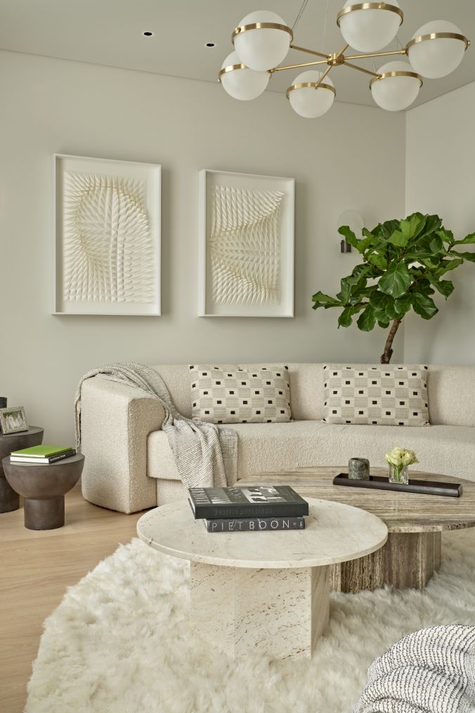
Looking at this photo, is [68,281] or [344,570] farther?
[68,281]

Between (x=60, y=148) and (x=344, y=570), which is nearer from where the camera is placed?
(x=344, y=570)

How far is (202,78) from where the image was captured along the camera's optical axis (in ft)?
15.1

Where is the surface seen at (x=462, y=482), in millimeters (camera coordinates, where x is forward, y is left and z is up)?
(2766, -926, -517)

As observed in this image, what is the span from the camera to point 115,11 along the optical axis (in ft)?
11.8

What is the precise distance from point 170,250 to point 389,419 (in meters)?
1.85

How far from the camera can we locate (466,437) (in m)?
3.66

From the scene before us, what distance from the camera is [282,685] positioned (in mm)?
1757

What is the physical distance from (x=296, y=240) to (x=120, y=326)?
1479 mm

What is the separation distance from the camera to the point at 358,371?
14.2 ft

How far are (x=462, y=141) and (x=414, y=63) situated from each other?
249 centimetres

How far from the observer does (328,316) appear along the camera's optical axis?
513 centimetres

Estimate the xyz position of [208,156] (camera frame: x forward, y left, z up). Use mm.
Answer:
(4694, 204, 1400)

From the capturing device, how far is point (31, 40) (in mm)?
3962

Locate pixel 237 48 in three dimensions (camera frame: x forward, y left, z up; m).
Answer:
(2.43, 0.00, 1.12)

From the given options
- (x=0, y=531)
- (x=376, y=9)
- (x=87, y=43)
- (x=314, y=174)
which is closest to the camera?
(x=376, y=9)

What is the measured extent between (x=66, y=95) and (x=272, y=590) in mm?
3542

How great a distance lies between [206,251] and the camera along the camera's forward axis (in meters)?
4.64

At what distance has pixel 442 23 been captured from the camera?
7.97ft

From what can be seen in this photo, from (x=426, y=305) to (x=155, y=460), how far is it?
2052 mm

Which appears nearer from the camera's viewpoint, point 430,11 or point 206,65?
point 430,11

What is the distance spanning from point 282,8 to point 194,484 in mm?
2591

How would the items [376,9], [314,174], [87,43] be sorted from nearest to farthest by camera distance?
1. [376,9]
2. [87,43]
3. [314,174]
